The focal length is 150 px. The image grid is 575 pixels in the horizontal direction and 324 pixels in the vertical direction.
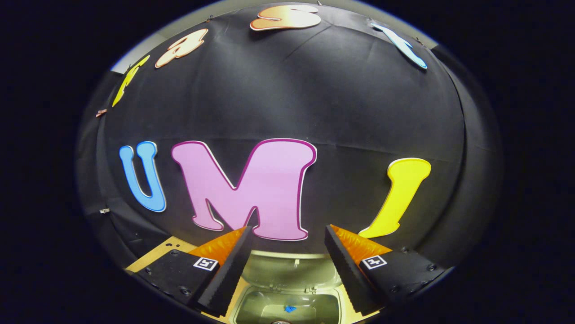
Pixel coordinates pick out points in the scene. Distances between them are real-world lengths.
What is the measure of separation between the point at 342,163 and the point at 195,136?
1.044 ft

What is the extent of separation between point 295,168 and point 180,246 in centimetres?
85.3

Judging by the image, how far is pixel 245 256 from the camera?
100 mm

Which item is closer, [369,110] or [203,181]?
[369,110]

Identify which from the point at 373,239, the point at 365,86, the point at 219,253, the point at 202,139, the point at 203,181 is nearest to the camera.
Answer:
the point at 219,253

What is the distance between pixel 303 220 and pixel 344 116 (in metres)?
0.269

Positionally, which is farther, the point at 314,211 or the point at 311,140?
the point at 314,211

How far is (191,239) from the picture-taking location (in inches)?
17.66

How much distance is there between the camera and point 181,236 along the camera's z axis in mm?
465

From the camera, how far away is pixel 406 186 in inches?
10.42

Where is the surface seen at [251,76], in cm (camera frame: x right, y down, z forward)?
(-7.0, -19.9, 22.5)

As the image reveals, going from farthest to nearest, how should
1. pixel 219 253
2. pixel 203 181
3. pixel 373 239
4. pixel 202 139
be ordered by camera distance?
pixel 373 239, pixel 203 181, pixel 202 139, pixel 219 253

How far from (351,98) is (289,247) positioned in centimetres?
45.2

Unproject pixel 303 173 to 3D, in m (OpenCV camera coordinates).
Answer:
(0.031, 0.014, 0.275)

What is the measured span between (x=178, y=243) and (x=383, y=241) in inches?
40.18

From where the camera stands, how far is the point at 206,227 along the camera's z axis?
365 millimetres

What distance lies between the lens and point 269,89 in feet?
0.764

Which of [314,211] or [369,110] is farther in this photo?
[314,211]

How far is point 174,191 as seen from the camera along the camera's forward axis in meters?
0.328

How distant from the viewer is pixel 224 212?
329mm

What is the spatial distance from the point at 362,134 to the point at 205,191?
37.7cm

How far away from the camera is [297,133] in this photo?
25.5cm

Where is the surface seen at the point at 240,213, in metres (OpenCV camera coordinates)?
(-0.115, 0.131, 0.325)
